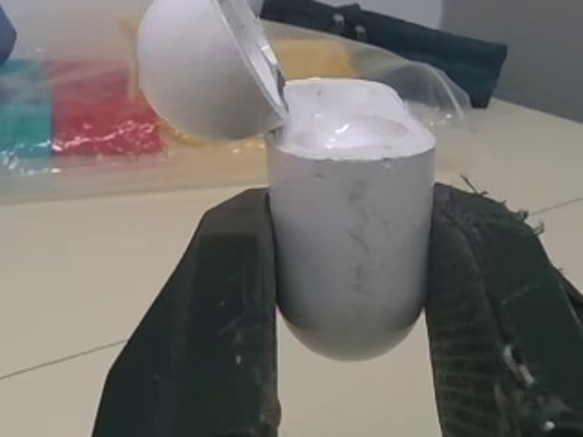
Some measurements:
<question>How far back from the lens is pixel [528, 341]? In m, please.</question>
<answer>0.065m.</answer>
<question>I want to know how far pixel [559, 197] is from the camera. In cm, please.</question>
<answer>49.6cm.</answer>
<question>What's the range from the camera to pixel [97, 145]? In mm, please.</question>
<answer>443mm.</answer>
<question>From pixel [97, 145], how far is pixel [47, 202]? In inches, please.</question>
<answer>3.0in.</answer>
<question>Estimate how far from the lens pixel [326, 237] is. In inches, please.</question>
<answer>3.3in.</answer>
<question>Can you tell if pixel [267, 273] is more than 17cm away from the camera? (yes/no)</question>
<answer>No.</answer>
